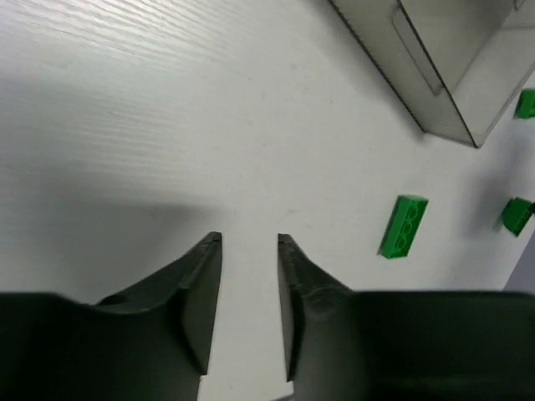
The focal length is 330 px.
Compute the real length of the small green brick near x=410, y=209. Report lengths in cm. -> That's around 6.6 centimetres.
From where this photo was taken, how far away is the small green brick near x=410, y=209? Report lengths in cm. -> Depth: 31.3 centimetres.
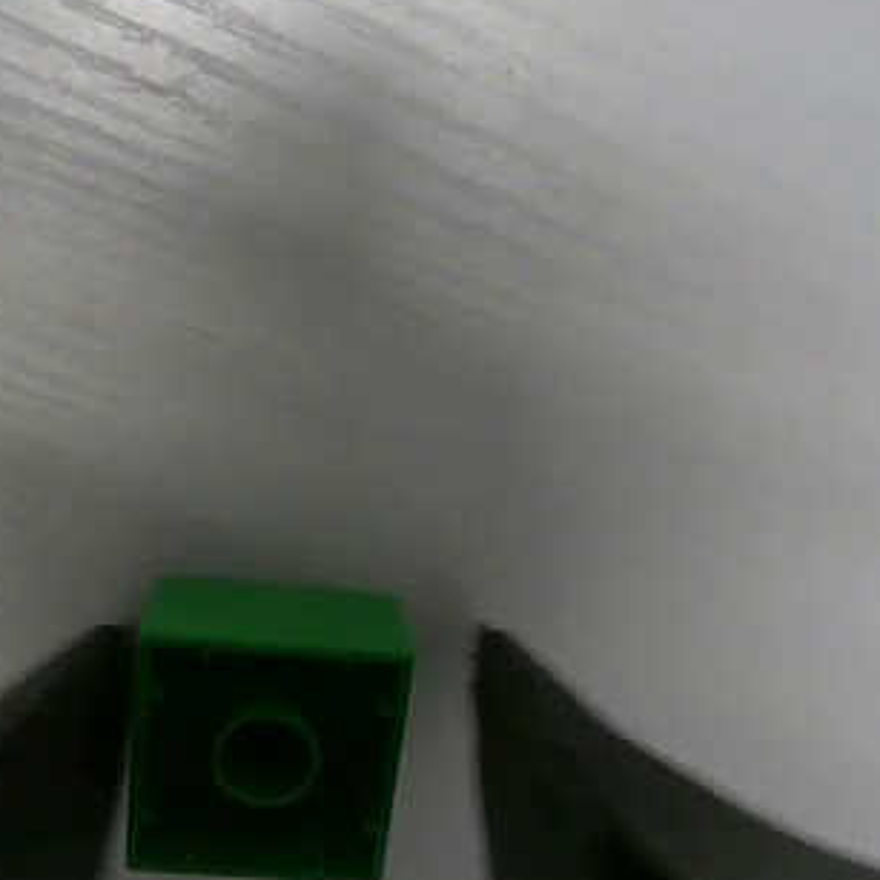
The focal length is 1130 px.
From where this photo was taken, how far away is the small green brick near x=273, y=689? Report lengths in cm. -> Depth: 13.5 centimetres.
